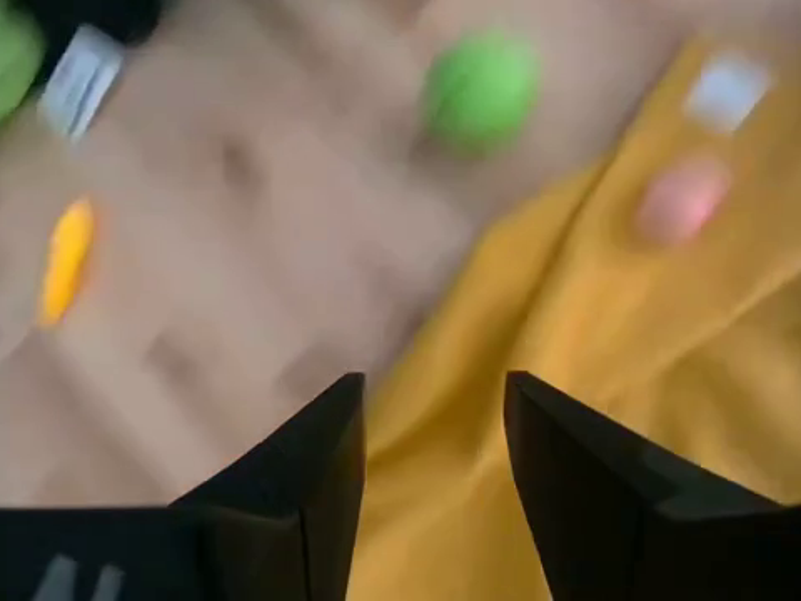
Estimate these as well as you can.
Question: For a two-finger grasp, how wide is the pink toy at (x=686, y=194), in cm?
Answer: 2.8 cm

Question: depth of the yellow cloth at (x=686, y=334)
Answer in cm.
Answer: Estimated at 25.7 cm.

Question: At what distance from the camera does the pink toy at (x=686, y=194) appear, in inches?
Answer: 9.4 in.

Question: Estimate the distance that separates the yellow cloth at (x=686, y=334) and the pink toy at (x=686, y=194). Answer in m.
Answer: approx 0.067 m

